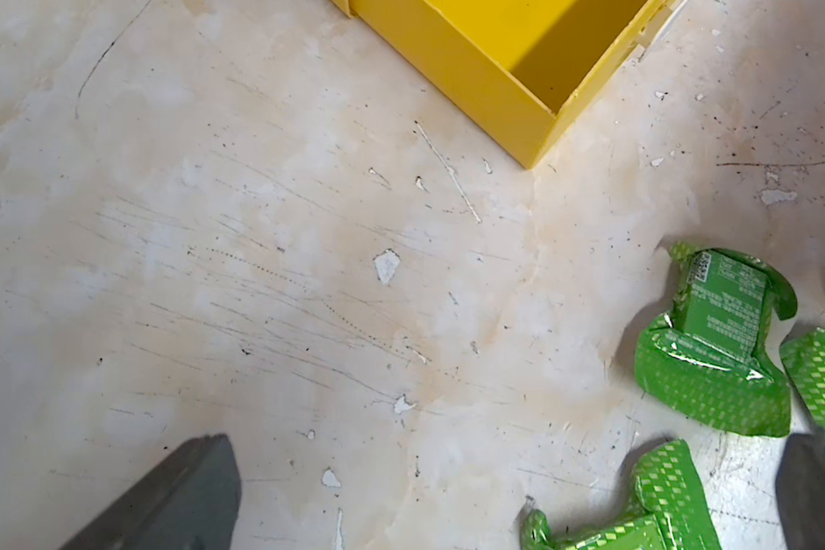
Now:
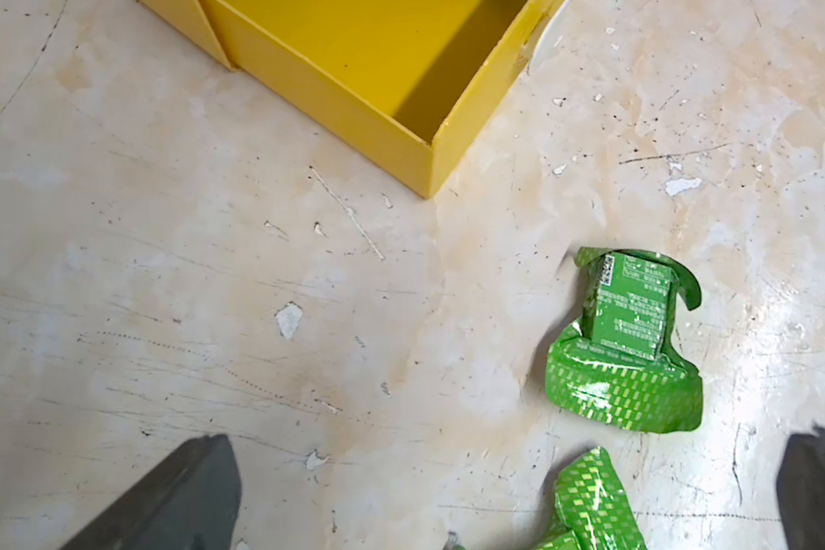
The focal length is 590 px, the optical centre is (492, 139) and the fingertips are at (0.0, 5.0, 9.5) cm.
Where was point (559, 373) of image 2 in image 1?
[647, 360]
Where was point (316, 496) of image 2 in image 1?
[402, 439]
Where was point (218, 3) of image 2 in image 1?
out of view
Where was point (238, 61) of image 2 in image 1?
[357, 9]
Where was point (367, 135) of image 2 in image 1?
[482, 97]
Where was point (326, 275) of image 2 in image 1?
[424, 229]
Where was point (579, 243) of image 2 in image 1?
[673, 237]
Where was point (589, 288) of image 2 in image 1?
[682, 282]
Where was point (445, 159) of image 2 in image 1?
[556, 131]
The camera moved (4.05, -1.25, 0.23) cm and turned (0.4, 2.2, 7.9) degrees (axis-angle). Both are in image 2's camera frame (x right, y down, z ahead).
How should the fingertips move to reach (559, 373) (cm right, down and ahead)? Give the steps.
In image 1: (647, 360)
Lens distortion: small
Without the rotation = (647, 360) rotated by (-0.4, -2.2, -7.9) degrees = (652, 341)
Disparity in x = 652 - 559 = 93 px
Pixels from centre = 652 - 492 = 160 px
Depth = (focal length * move right - pixels from centre * move ahead) / disparity = (590 * 4.05 - 160 * 0.23) / 93 = (2389.5 - 36.8) / 93 = 2352.7 / 93 = 25.3 cm
Right of the camera ≈ 2.9 cm
Down from the camera ≈ 9.4 cm
Offset = (right, down, depth) - fingertips = (2.9, 9.4, 25.3) - (0.0, 5.0, 9.5) = (2.9, 4.4, 15.8) cm
Between the fingers? no
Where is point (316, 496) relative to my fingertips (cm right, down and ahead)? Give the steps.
In image 1: (402, 439)
Lens distortion: small
Without the rotation = (402, 439) rotated by (-0.4, -2.2, -7.9) degrees = (421, 457)
Disparity in x = 421 - 316 = 105 px
Pixels from centre = 421 - 492 = -71 px
Depth = (focal length * move right - pixels from centre * move ahead) / disparity = (590 * 4.05 - (-71) * 0.23) / 105 = (2389.5 - (-16.33)) / 105 = 2405.83 / 105 = 22.9 cm
Right of the camera ≈ -6.9 cm
Down from the camera ≈ 13.0 cm
Offset = (right, down, depth) - fingertips = (-6.9, 13.0, 22.9) - (0.0, 5.0, 9.5) = (-6.9, 8.0, 13.4) cm
Between the fingers? no
